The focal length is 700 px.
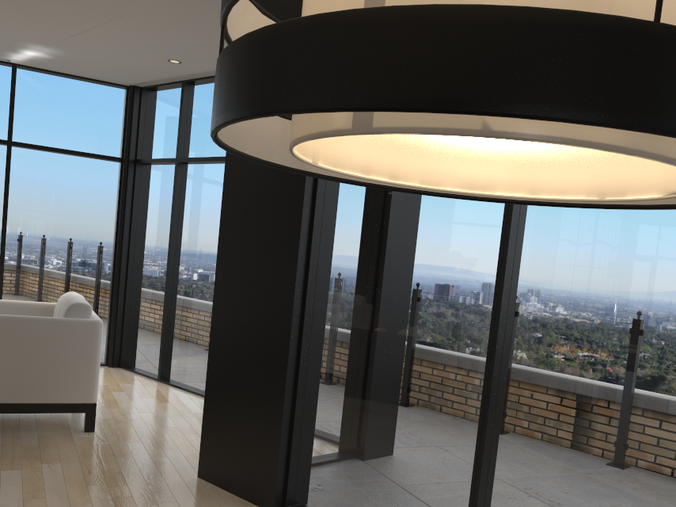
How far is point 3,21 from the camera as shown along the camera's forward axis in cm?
527

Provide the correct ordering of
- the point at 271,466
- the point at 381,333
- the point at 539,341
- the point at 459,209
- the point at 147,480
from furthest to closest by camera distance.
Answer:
the point at 147,480 → the point at 271,466 → the point at 381,333 → the point at 459,209 → the point at 539,341

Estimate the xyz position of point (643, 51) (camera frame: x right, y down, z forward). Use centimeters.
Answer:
(18, -12, 42)

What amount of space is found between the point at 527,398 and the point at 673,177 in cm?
220

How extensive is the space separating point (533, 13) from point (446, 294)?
258 cm

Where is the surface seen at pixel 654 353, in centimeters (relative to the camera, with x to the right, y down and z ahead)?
(109, 34, 234)

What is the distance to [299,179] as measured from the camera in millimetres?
3479

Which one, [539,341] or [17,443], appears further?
[17,443]

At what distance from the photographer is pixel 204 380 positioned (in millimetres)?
6057

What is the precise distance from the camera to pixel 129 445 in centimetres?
438

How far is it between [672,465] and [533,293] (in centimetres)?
79

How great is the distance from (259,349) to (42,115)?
4273 millimetres

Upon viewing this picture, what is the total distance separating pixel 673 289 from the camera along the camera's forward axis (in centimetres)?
232

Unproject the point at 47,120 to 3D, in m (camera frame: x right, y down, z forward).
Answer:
(-2.70, -1.22, 6.74)

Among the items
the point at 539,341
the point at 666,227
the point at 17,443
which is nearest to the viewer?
the point at 666,227

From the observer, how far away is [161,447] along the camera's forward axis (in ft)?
14.4

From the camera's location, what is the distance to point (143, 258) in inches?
270

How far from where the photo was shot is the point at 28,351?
174 inches

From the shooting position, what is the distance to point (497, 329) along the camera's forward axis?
272 centimetres

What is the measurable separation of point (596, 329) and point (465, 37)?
2272 mm

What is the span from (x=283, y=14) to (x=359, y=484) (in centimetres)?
235

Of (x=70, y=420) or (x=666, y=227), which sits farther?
(x=70, y=420)

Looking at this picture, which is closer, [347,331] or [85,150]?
[347,331]
